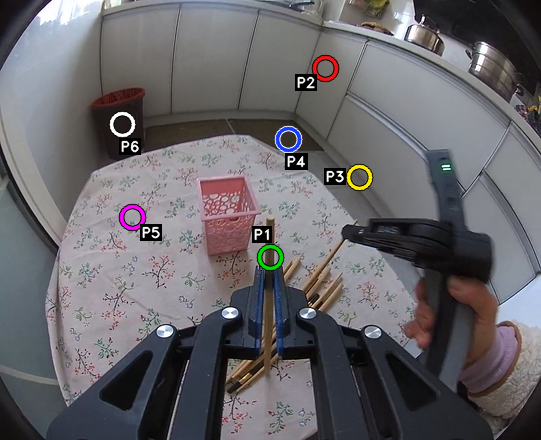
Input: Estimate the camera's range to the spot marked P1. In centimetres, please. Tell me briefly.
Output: Roughly 13.1 centimetres.
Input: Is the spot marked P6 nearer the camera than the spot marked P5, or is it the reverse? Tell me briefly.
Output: the spot marked P5
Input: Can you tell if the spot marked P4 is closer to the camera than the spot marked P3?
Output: No
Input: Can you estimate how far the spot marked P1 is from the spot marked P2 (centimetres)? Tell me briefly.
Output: It's about 123.9 centimetres.
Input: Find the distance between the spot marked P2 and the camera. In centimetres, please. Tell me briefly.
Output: Maybe 92.5 centimetres.
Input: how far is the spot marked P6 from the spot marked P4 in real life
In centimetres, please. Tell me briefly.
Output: Somewhere around 90.6 centimetres.
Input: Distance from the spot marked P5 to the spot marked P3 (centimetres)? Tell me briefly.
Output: Straight line: 99.3 centimetres.
